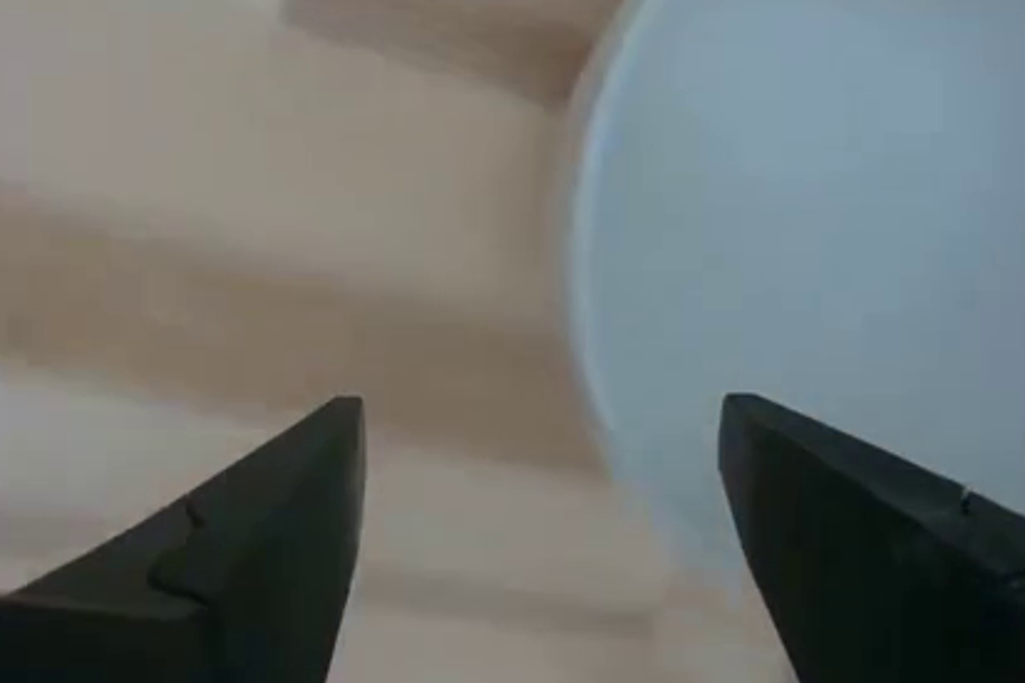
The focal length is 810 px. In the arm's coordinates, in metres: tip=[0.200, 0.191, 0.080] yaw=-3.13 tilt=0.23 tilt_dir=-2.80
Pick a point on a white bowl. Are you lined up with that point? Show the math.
White bowl: pixel (914, 204)
Going straight down, the gripper lands at: (427, 253)
Offset right in the image ≈ 0.119 m
Offset up in the image ≈ 0.012 m
Image right, in the arm's axes = (cos(yaw), sin(yaw)) = (cos(-3.13), sin(-3.13)) = (-1.000, -0.012)
Image up, in the arm's axes = (-sin(yaw), cos(yaw)) = (0.012, -1.000)
Move = offset right * image right + offset up * image up = 0.119 * (-1.000, -0.012) + 0.012 * (0.012, -1.000) = (-0.119, -0.013) m
Target = tip + move = (0.200, 0.191) + (-0.119, -0.013) = (0.081, 0.178) m
Distance to move = sqrt((-0.119)^2 + (-0.013)^2) = 0.120 m
Lined up (within 0.02 m)? 0.120 >= 0.02, so no
